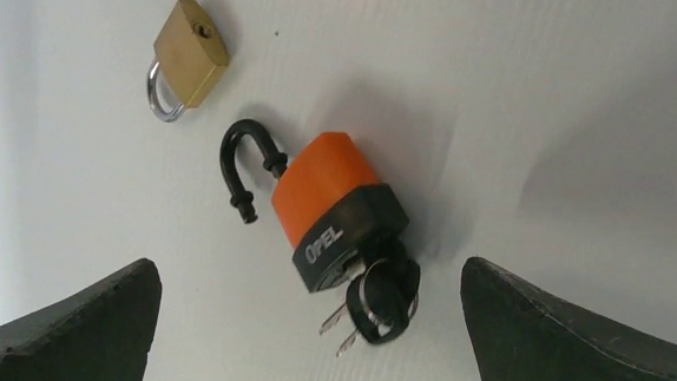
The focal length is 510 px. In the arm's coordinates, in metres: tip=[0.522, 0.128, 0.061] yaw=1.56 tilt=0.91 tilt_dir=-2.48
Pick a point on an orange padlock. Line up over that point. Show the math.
Orange padlock: at (334, 207)
Spot straight below the gripper: (349, 251)
Error right in the picture ≈ -0.007 m
Error up in the picture ≈ 0.014 m
Picture right, in the arm's axes = (cos(yaw), sin(yaw)) = (cos(1.56), sin(1.56)) = (0.011, 1.000)
Picture up, in the arm's axes = (-sin(yaw), cos(yaw)) = (-1.000, 0.011)
Move = error right × picture right + error up × picture up = -0.007 × (0.011, 1.000) + 0.014 × (-1.000, 0.011) = (-0.014, -0.007) m
New position = tip + move = (0.522, 0.128) + (-0.014, -0.007) = (0.508, 0.121) m
Distance to move = √((-0.014)² + (-0.007)²) = 0.016 m
Lined up to begin with (within 0.02 m)? 0.016 < 0.02, so yes
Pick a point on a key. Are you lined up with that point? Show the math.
Key: at (381, 291)
Spot straight below the gripper: (349, 251)
Error right in the picture ≈ 0.010 m
Error up in the picture ≈ -0.013 m
Picture right, in the arm's axes = (cos(yaw), sin(yaw)) = (cos(1.56), sin(1.56)) = (0.011, 1.000)
Picture up, in the arm's axes = (-sin(yaw), cos(yaw)) = (-1.000, 0.011)
Move = error right × picture right + error up × picture up = 0.010 × (0.011, 1.000) + (-0.013) × (-1.000, 0.011) = (0.013, 0.010) m
New position = tip + move = (0.522, 0.128) + (0.013, 0.010) = (0.535, 0.138) m
Distance to move = √(0.013² + 0.010²) = 0.016 m
Lined up (within 0.02 m)? 0.016 < 0.02, so yes
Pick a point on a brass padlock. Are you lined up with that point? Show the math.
Brass padlock: at (191, 51)
Spot straight below the gripper: (349, 251)
Error right in the picture ≈ -0.091 m
Error up in the picture ≈ 0.069 m
Picture right, in the arm's axes = (cos(yaw), sin(yaw)) = (cos(1.56), sin(1.56)) = (0.011, 1.000)
Picture up, in the arm's axes = (-sin(yaw), cos(yaw)) = (-1.000, 0.011)
Move = error right × picture right + error up × picture up = -0.091 × (0.011, 1.000) + 0.069 × (-1.000, 0.011) = (-0.070, -0.090) m
New position = tip + move = (0.522, 0.128) + (-0.070, -0.090) = (0.452, 0.038) m
Distance to move = √((-0.070)² + (-0.090)²) = 0.114 m
Lined up (within 0.02 m)? 0.114 ≥ 0.02, so no
